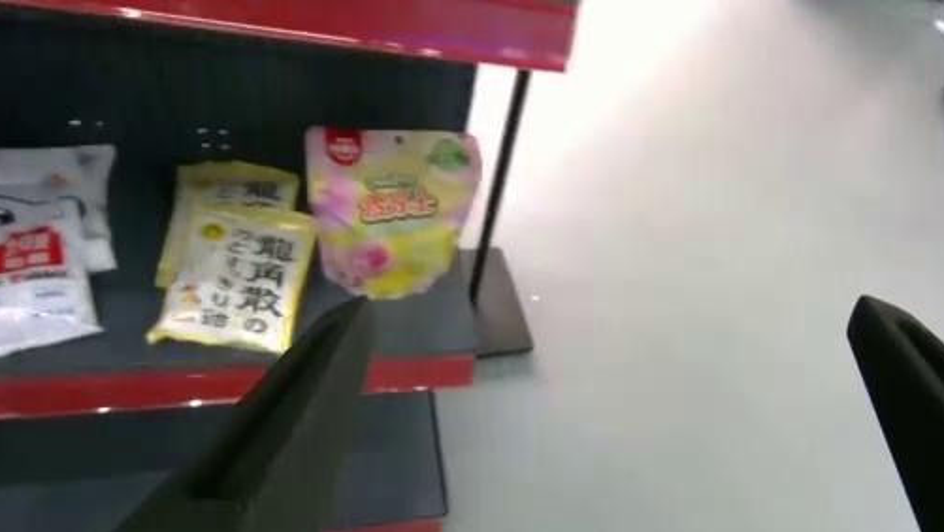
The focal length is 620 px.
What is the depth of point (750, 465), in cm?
141.3
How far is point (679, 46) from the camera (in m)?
2.337
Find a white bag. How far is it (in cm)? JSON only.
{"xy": [27, 246], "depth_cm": 60.3}
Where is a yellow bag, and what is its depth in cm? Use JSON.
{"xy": [234, 255], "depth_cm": 68.3}
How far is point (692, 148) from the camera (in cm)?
202.5
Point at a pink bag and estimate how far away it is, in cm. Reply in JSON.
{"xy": [390, 208], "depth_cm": 64.6}
